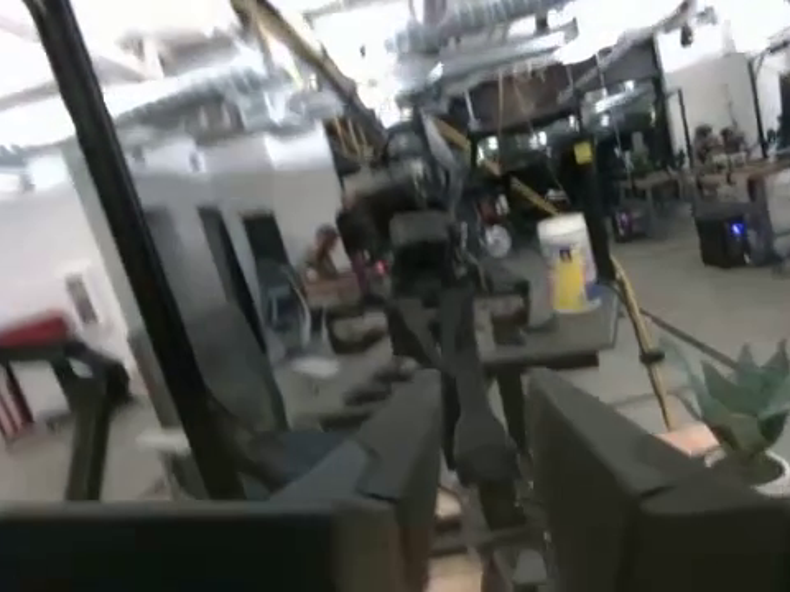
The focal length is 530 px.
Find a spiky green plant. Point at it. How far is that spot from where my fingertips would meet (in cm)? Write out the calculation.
Where the fingertips would meet: pixel (487, 390), depth ≈ 10.9 cm
Spiky green plant: pixel (746, 397), depth ≈ 59.3 cm
Ahead = object depth − fingertip depth = 59.3 − 10.9 = 48.4 cm
Right of the fingertips ≈ 33.8 cm
Down from the fingertips ≈ 9.1 cm
Distance = √(ahead² + right² + down²) = √(48.4² + 33.8² + 9.1²) = 59.7 cm
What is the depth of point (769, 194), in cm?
468.9
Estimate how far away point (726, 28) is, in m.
4.82
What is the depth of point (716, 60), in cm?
494.7
